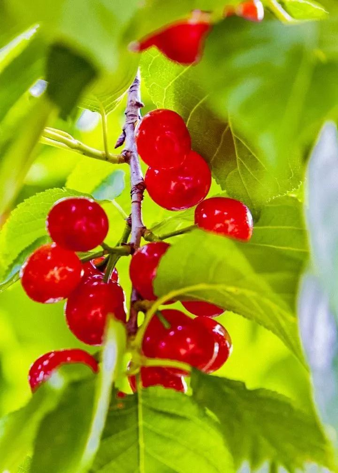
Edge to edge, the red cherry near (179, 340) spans 2 centimeters.
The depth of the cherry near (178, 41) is 20 centimeters.
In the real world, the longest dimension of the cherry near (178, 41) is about 2 centimeters.
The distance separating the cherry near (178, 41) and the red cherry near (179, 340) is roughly 8 centimeters.
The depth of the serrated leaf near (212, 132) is 25 centimeters.
